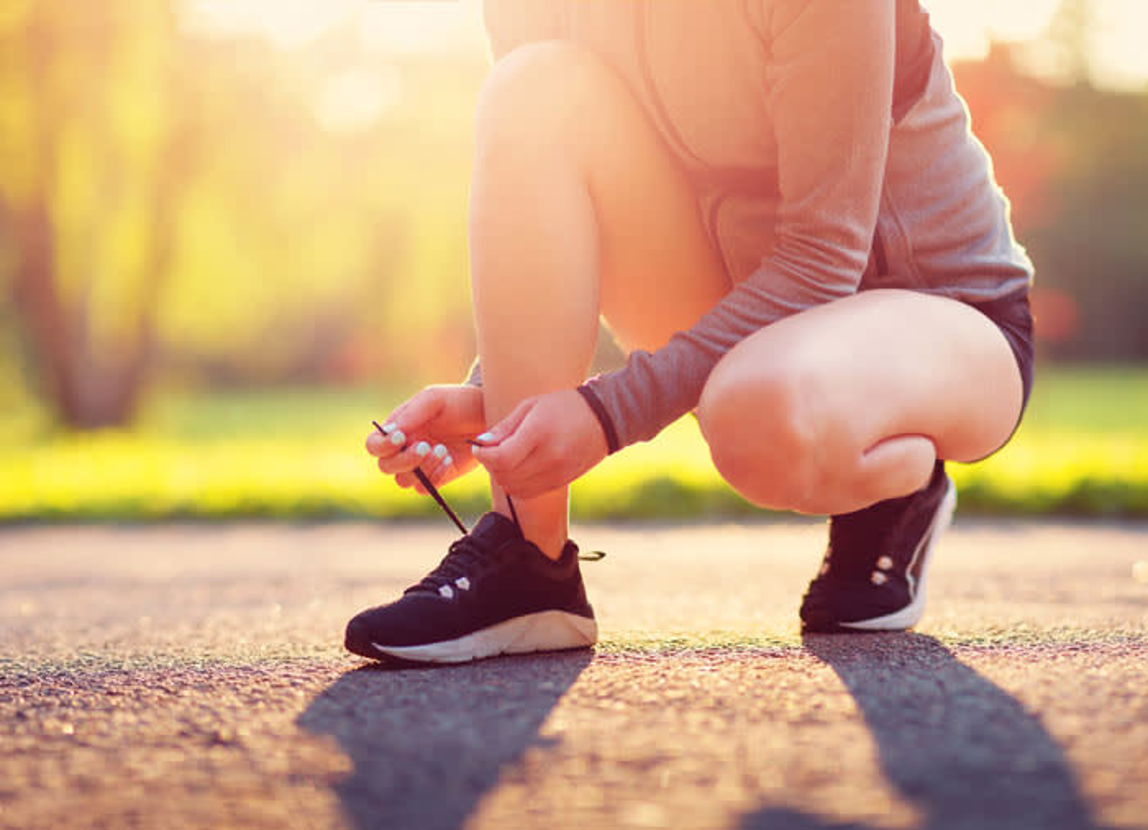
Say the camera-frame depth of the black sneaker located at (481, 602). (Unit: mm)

1864 millimeters.

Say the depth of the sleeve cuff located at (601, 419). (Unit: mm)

1731 millimeters.

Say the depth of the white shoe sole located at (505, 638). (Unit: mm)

1893 millimeters.

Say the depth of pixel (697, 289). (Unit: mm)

2086 millimeters.

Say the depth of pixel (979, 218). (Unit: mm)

1971 millimeters.

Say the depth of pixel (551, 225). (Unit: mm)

1916 millimeters.

